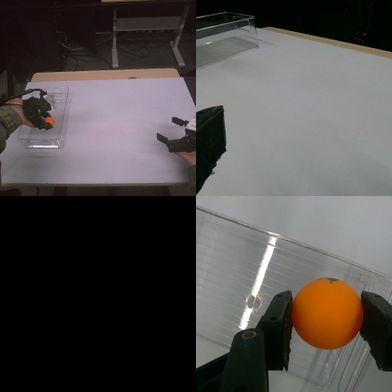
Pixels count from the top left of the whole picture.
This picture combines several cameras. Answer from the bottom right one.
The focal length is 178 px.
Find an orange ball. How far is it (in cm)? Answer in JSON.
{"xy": [327, 313], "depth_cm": 7.7}
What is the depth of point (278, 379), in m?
0.244
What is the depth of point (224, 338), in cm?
24.7
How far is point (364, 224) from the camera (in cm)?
21.4
